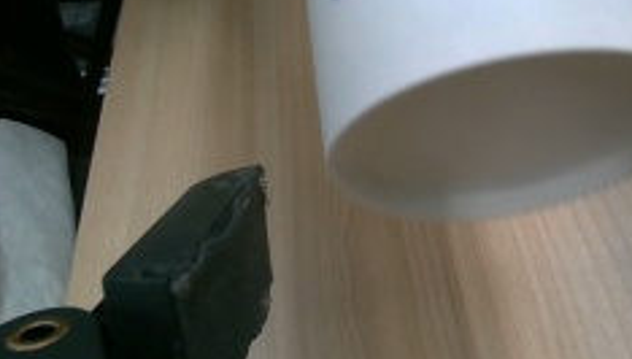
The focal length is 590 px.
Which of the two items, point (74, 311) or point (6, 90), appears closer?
point (74, 311)

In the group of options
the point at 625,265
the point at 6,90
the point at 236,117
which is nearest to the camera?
the point at 625,265

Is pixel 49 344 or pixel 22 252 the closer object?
pixel 49 344

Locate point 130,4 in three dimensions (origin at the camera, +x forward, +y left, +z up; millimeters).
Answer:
(368, 107, 104)

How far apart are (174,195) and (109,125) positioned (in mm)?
65

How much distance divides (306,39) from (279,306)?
14.6 cm

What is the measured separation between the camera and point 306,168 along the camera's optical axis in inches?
10.07

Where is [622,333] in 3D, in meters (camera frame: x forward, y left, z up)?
(0.178, -0.099, -0.050)

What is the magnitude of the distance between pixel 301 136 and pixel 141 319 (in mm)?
201

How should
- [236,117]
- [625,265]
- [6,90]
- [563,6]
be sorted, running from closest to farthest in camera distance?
[563,6] < [625,265] < [236,117] < [6,90]

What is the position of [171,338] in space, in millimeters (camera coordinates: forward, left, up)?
(71, 16, -18)

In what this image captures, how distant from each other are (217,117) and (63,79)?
141mm

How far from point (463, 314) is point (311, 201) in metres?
0.079

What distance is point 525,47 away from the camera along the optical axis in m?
0.067

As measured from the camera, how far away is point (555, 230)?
20.5 cm

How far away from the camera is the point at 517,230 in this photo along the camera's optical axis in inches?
8.25

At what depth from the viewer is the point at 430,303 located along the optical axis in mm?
204

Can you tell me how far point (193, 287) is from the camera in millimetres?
72

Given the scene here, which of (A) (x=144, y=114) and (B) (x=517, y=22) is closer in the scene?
(B) (x=517, y=22)

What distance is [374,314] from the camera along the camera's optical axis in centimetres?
20.8

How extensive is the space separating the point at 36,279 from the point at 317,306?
12.5 cm

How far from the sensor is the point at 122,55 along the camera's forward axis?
340mm

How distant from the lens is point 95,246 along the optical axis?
26.3cm
